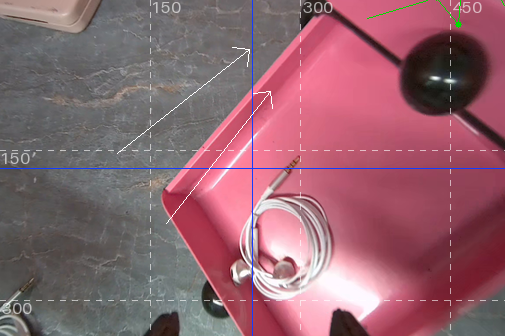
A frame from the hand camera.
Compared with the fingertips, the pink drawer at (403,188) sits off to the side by 9.8 centimetres to the right.
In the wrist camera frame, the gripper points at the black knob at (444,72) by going up.
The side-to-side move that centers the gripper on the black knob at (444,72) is 7.0 centimetres to the right.
